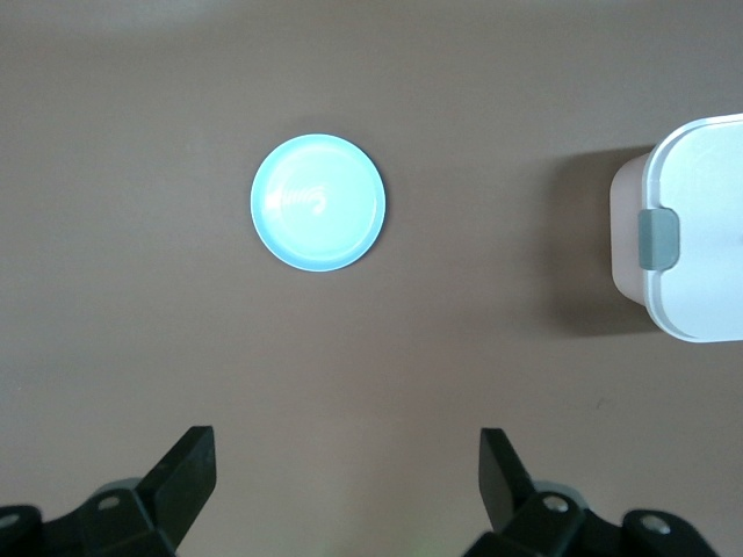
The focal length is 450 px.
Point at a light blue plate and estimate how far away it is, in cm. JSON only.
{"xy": [318, 192], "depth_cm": 62.2}
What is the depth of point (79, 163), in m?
0.64
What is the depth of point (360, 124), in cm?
61.4
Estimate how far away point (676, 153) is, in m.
0.46
